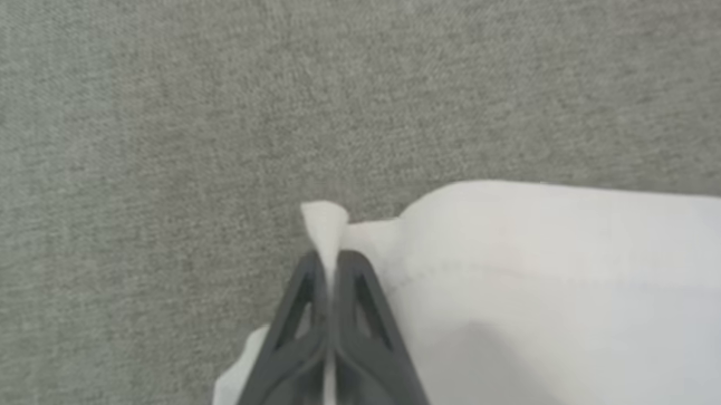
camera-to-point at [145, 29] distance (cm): 12
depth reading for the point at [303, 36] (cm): 12
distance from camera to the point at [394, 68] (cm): 11
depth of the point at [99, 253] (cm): 11
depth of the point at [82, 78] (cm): 12
